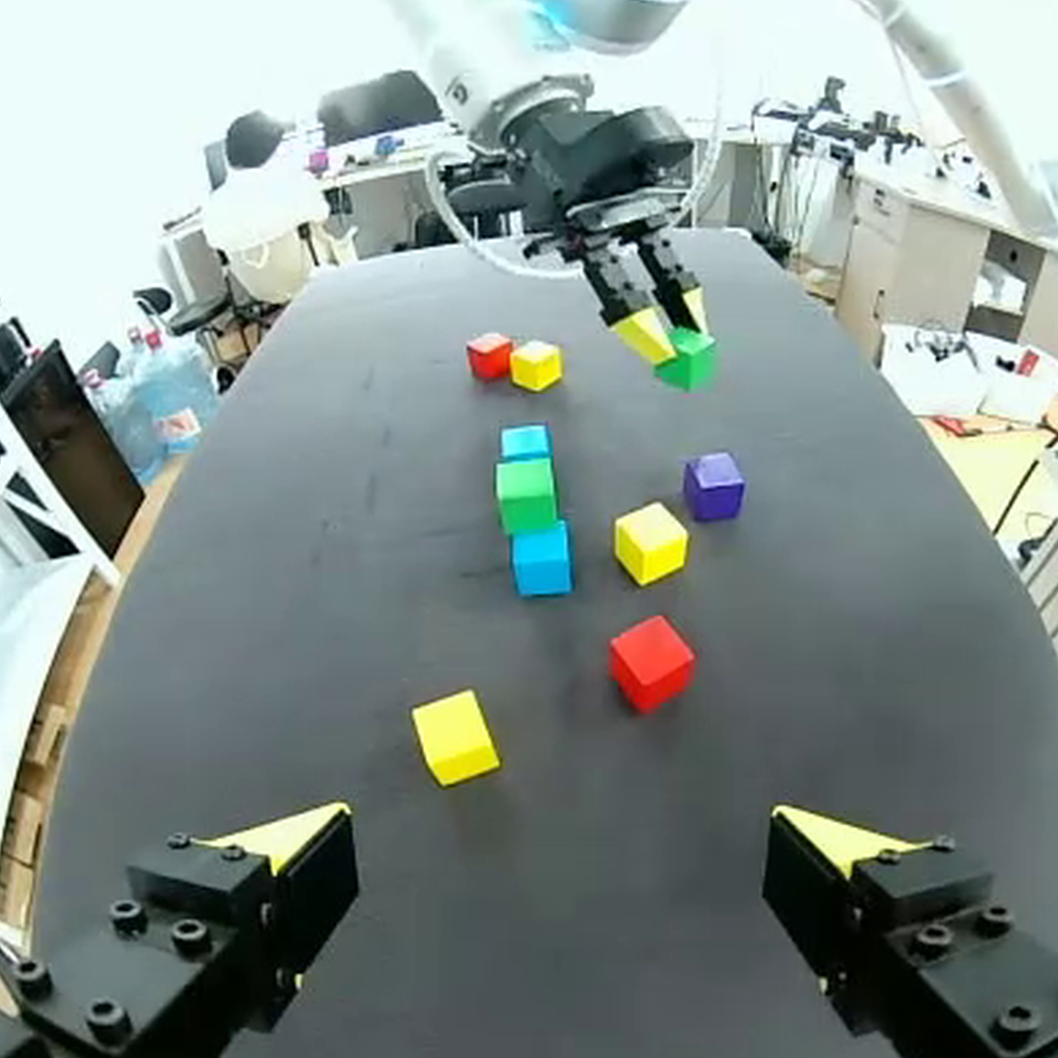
### So how far is the red cube at pixel (x=652, y=657) from the yellow cube at pixel (x=457, y=736) in meters? No need to be exact.
0.10 m

### So how far away from us is the yellow cube at pixel (x=457, y=736) in this picture in meters? No need to be exact.
0.25 m

### Set the gripper width for the yellow cube at pixel (x=457, y=736): how wide is it in meters? No need to be exact.
0.03 m

